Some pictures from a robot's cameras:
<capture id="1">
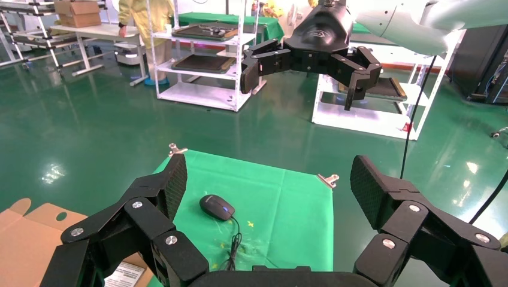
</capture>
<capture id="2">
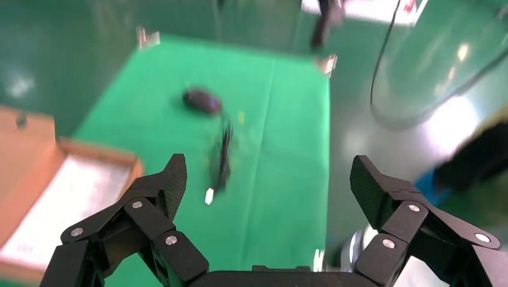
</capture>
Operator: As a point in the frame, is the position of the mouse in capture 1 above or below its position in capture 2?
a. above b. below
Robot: b
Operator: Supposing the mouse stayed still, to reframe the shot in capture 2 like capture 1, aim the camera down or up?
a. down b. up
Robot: b
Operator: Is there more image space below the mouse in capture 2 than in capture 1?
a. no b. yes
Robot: b
